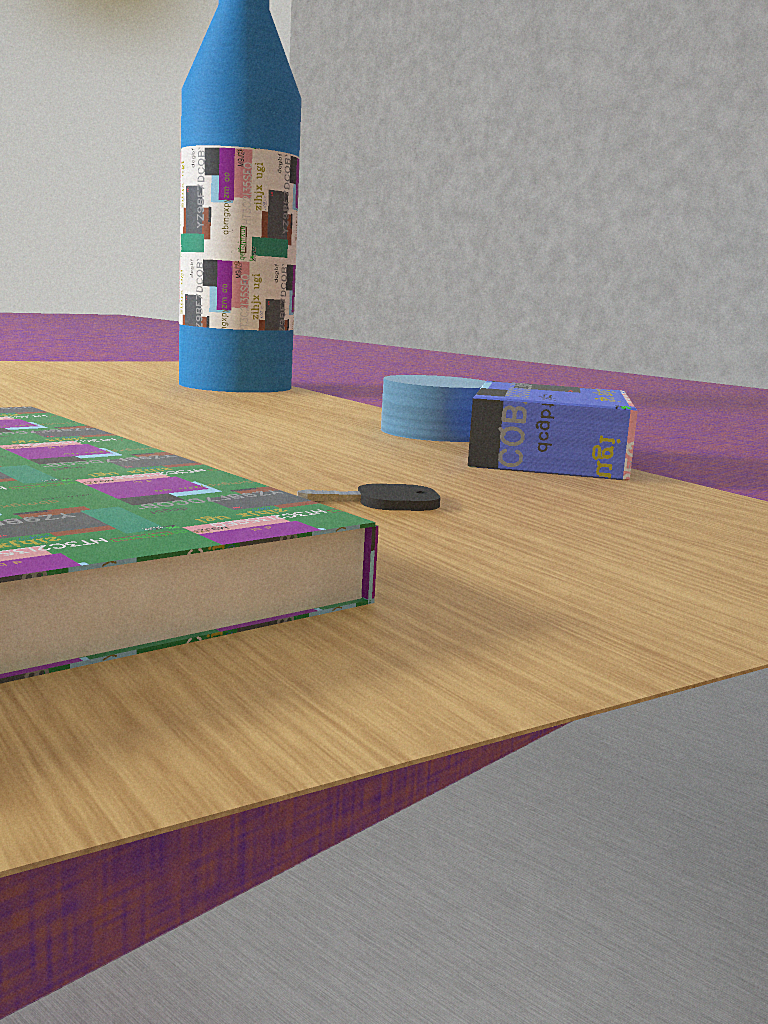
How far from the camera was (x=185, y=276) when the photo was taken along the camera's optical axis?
2.086ft

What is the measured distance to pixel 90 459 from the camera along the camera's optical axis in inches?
11.25

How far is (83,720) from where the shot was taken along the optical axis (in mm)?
167

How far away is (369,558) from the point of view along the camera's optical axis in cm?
23.3

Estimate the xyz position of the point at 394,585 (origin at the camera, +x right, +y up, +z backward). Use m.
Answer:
(0.003, -0.019, -0.251)

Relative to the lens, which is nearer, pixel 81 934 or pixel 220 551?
pixel 81 934

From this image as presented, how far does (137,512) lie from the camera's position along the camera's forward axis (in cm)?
22.7

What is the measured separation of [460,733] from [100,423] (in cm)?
35.5

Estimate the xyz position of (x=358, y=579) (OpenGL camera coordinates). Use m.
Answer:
(-0.006, -0.016, -0.234)

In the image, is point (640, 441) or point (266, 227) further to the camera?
point (266, 227)

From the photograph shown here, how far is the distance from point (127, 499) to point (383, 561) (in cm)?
7.2

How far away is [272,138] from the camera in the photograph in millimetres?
610

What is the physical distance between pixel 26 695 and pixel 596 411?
0.286 m

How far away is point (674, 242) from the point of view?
12.544ft

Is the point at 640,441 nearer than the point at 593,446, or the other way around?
the point at 593,446

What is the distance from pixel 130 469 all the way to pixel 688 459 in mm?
300

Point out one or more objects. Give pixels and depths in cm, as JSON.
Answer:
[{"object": "box", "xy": [552, 430], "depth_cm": 41.1}, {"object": "cylinder", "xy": [428, 407], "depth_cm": 48.3}]

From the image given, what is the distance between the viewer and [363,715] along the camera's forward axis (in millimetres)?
175
